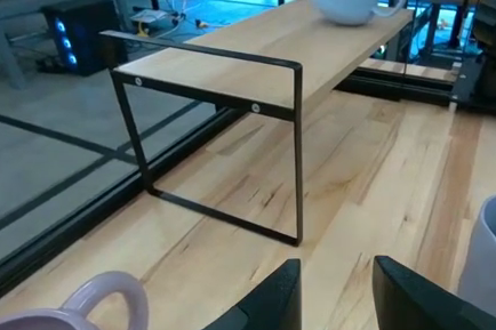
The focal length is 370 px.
If a perception system reported the lilac mug's side relative to the gripper in the camera view with left and right swapped by a bug, which side would it report, right or left? Return JSON. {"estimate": "right"}
If you push the lilac mug sideways from its left side, as seen from the camera, does it move toward the gripper or away from the gripper? Return JSON. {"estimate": "toward the gripper"}
Reading the camera's view from left to right, is the gripper reached before the handle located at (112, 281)? Return JSON. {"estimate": "no"}
